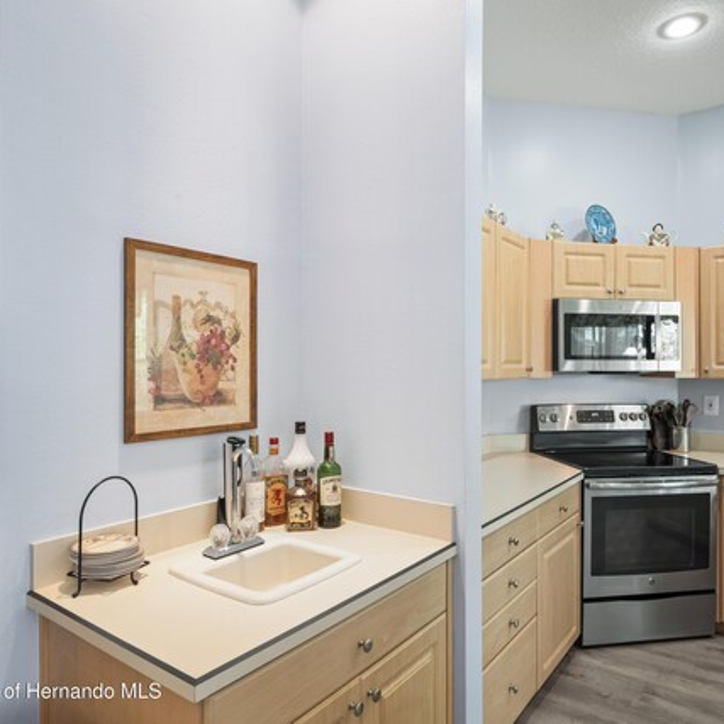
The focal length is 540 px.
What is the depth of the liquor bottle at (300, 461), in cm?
178.1
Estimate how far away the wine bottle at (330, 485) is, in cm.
172.8
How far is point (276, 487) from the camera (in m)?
1.770
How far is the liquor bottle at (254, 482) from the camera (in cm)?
167.6
